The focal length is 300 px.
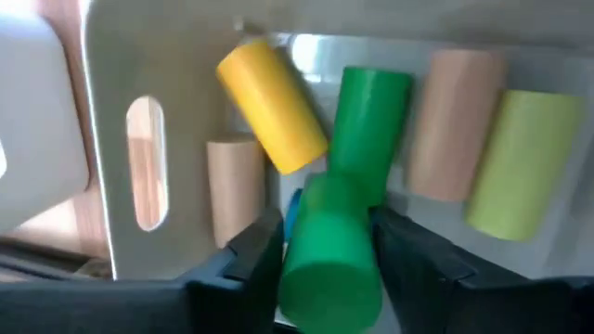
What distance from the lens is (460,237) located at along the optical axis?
0.531 feet

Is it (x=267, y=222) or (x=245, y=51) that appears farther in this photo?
(x=245, y=51)

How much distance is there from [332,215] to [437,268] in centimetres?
3.8

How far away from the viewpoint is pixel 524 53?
129 mm

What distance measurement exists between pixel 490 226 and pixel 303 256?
0.089 meters

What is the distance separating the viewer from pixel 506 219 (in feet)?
0.394

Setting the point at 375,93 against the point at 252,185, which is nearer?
the point at 375,93

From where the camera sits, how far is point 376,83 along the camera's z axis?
12.0cm

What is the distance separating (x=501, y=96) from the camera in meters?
0.116

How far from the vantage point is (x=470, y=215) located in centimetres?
12.9

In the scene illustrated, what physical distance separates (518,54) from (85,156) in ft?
0.864

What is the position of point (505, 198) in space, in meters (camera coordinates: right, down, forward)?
(0.082, 0.011, 0.119)

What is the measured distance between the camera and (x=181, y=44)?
0.405 ft

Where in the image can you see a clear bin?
(121,75)

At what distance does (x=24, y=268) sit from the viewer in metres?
0.235

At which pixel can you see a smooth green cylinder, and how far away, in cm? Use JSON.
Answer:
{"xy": [330, 255], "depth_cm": 7.7}

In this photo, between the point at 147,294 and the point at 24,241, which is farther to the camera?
the point at 24,241

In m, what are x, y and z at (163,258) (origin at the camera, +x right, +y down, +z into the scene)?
(-0.062, 0.040, 0.136)

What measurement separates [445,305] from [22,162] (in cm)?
22.1
